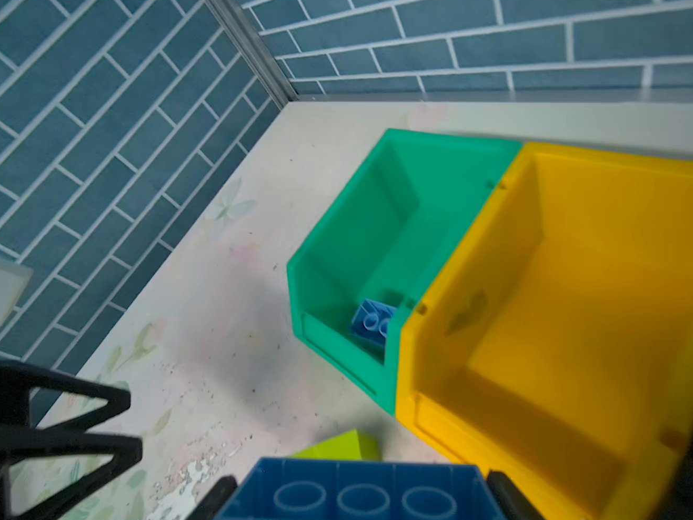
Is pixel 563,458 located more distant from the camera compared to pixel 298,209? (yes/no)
no

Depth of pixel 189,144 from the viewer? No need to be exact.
about 63 centimeters

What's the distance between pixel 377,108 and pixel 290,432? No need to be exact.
about 40 centimeters

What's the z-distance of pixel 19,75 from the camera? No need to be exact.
about 48 centimeters

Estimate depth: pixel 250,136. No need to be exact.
about 70 centimeters

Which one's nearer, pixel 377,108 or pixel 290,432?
pixel 290,432

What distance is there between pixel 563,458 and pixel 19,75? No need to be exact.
about 69 centimeters

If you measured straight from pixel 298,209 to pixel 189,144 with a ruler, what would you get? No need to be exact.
about 29 centimeters

